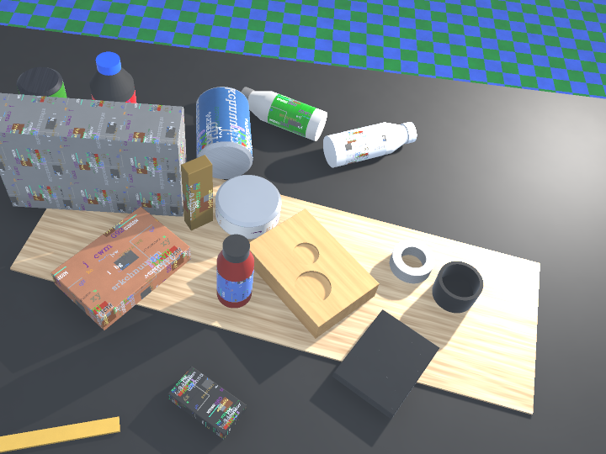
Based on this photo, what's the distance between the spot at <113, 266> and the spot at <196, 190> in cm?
13 centimeters
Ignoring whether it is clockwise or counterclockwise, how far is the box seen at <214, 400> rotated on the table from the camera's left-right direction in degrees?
34 degrees
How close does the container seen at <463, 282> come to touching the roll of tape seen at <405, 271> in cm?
1 centimeter
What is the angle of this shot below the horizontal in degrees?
54 degrees
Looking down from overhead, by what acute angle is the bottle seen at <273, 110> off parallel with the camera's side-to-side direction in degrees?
23 degrees
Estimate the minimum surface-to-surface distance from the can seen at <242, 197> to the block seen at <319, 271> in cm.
1 centimeter
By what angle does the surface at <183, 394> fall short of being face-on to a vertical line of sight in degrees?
0 degrees
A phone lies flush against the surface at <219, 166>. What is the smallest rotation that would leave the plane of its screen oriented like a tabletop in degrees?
90 degrees
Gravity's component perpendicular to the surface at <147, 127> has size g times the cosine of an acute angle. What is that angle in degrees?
0 degrees
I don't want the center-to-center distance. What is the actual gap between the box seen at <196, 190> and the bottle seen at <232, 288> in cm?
9 centimeters
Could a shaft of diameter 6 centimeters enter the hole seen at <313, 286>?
No
